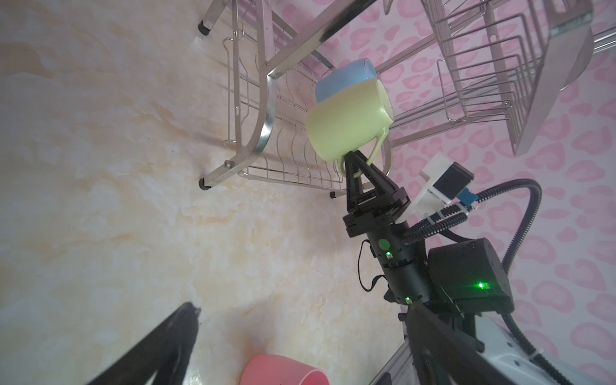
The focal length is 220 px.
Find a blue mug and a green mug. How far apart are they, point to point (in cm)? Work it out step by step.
Blue mug: pixel (358, 71), depth ≈ 38.1 cm
Green mug: pixel (351, 118), depth ≈ 28.1 cm
Gap across the image ≈ 11.5 cm
Depth gap = 38.1 - 28.1 = 10.0 cm
Total distance = √(gap across the image² + depth gap²) = √(11.5² + 10.0²) = 15.2 cm
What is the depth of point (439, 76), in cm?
63.6
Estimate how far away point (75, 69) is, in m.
0.216
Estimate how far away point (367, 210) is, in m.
0.288
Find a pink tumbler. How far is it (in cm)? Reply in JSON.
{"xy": [268, 369], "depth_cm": 27.0}
